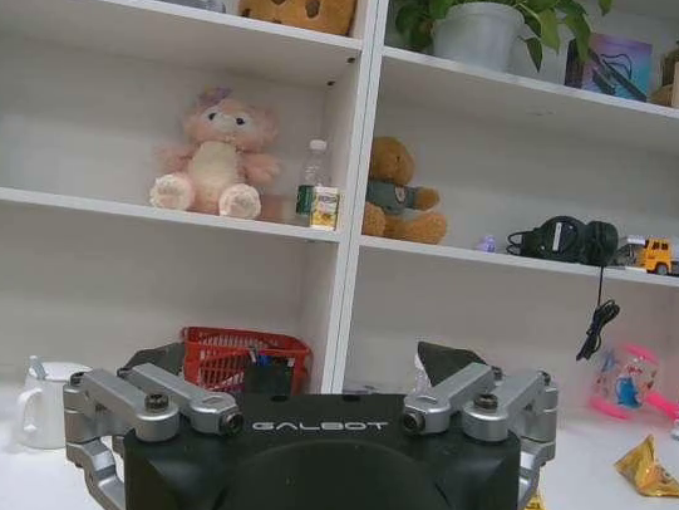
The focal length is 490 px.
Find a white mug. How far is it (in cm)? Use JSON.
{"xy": [47, 405], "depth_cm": 65.1}
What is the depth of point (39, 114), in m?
1.006
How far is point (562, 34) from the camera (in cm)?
116.9
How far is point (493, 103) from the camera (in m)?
1.050
